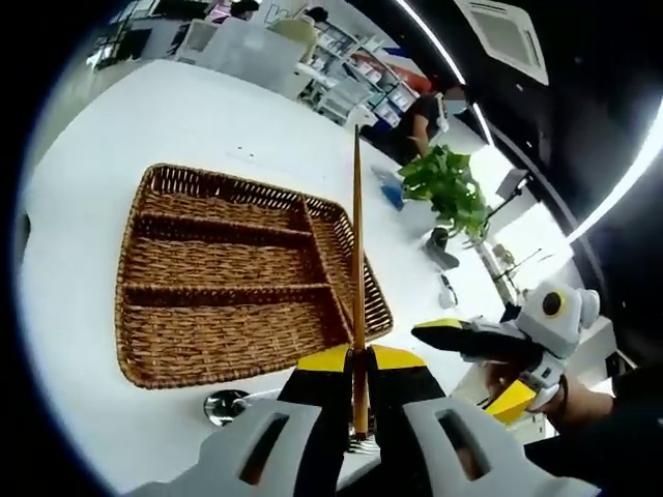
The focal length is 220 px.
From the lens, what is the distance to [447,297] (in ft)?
1.525

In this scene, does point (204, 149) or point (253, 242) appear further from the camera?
point (204, 149)

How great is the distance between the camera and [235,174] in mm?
298

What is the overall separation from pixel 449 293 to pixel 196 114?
71.6 cm

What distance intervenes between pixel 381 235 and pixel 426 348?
23.3cm

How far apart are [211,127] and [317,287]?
38.9 centimetres

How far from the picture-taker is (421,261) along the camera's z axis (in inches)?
18.79

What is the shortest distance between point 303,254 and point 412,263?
0.823 ft

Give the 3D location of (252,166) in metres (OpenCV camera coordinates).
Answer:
(-0.175, -0.154, 0.331)

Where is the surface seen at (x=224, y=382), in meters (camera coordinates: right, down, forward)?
(-0.121, 0.121, 0.155)

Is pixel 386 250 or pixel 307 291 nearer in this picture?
pixel 307 291

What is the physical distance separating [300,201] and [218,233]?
0.455ft

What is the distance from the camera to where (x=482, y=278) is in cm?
69.2

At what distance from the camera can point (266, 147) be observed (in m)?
0.382

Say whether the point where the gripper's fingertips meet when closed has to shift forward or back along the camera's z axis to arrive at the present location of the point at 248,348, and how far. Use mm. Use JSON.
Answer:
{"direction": "forward", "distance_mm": 61}

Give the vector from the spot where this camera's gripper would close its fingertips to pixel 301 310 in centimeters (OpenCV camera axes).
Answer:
(-5.7, 1.5, 12.3)

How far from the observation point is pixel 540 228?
2.588m

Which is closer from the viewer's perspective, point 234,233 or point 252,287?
point 252,287

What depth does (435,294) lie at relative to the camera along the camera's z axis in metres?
0.443

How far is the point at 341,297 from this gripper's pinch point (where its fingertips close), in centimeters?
16.4

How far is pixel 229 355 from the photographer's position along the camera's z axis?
0.558 ft

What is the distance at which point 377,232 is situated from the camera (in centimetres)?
43.3

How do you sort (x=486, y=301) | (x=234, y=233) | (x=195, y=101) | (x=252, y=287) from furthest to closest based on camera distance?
(x=486, y=301), (x=195, y=101), (x=234, y=233), (x=252, y=287)

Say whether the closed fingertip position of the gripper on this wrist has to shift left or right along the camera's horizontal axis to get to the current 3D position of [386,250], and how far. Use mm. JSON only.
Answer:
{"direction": "right", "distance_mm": 68}

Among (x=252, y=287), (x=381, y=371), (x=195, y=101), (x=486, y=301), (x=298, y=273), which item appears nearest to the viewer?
(x=381, y=371)

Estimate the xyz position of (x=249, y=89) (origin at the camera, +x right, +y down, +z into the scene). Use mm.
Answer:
(-341, -543, 508)

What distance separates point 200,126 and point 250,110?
0.180 metres
